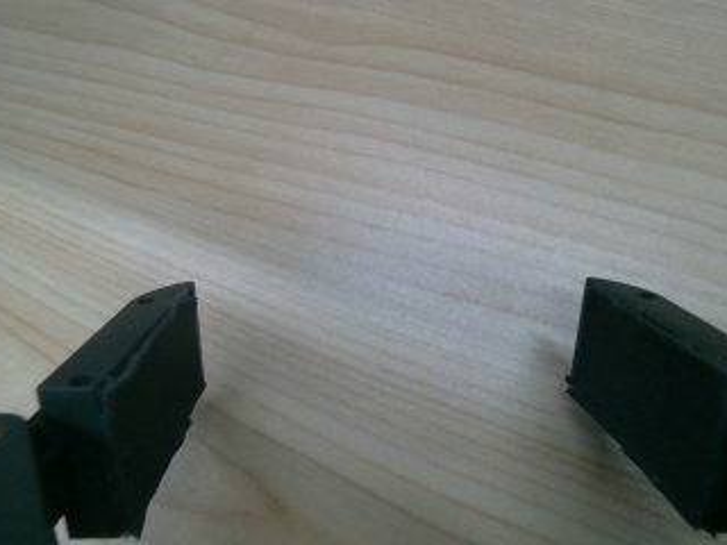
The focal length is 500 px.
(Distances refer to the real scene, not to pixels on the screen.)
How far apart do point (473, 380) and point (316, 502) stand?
43mm

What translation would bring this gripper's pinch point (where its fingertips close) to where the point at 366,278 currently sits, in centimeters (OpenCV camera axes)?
(-0.4, -0.5, 1.0)

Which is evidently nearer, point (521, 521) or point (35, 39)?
point (521, 521)

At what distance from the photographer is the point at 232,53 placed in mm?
154

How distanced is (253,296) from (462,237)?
2.15 inches

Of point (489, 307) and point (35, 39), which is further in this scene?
point (35, 39)

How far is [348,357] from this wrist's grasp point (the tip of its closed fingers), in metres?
0.016

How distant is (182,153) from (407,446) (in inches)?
3.85

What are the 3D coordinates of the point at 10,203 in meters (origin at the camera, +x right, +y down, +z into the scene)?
(-0.096, -0.019, 0.130)

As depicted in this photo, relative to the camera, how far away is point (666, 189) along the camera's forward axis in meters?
0.135

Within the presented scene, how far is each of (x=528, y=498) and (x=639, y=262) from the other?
0.213 ft

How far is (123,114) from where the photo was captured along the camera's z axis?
14.3cm

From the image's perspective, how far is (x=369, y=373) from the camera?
11.3cm

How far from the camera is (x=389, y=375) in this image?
11.3cm

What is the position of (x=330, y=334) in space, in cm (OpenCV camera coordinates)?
(-0.8, 1.5, 11.7)

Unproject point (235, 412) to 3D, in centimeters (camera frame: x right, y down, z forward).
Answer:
(-2.8, 3.1, 10.8)

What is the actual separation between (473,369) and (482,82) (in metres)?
0.087

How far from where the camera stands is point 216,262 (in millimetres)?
122

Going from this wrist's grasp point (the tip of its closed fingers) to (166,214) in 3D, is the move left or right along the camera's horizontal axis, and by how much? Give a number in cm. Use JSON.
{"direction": "left", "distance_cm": 5.6}

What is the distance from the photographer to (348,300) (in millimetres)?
120

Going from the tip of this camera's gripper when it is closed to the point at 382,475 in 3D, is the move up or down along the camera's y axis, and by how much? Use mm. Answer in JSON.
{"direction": "down", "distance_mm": 36}

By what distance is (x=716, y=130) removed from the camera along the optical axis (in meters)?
0.144

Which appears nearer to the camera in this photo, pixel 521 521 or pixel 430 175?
pixel 521 521

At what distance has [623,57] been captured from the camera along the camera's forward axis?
0.511ft

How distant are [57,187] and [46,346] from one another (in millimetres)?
47
